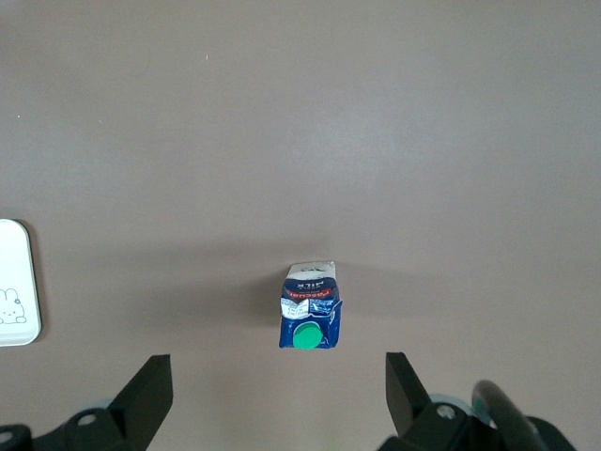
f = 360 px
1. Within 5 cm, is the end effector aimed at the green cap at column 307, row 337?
no
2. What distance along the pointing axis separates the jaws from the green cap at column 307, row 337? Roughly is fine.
24 cm
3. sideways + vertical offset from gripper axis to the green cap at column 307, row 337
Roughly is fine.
2 cm right and 10 cm down
